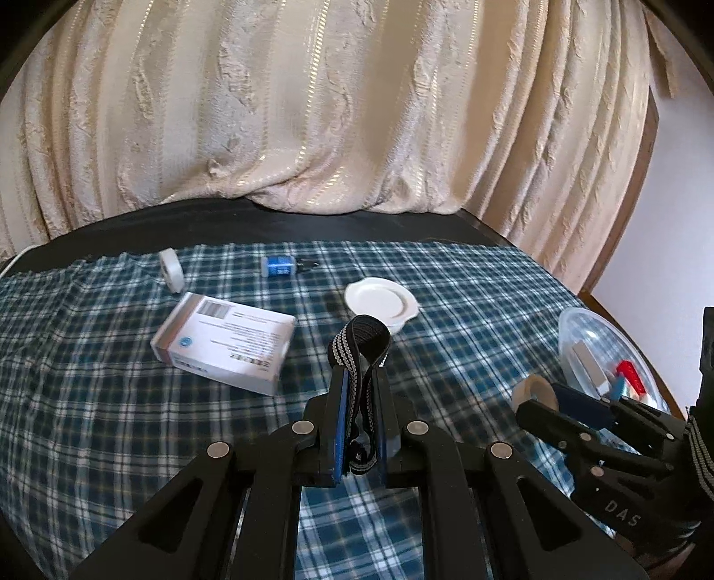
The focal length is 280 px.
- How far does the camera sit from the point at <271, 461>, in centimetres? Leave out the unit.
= 6.3
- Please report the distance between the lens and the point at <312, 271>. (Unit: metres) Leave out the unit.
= 0.295
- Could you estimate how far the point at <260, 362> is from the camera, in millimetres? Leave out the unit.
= 171
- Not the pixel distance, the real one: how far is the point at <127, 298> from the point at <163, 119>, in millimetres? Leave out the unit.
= 263
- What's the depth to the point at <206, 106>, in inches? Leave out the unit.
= 10.4
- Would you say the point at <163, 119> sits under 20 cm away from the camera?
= no
